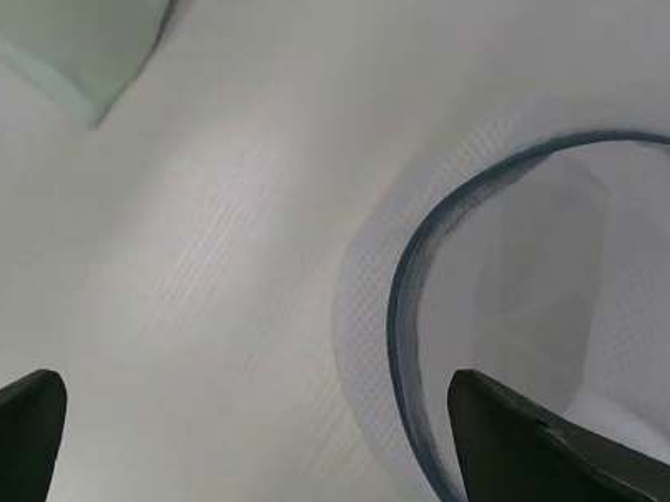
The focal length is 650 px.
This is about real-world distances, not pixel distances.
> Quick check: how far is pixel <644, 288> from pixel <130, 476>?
~301 millimeters
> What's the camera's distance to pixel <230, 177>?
~369 millimeters
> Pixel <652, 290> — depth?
~294 millimeters
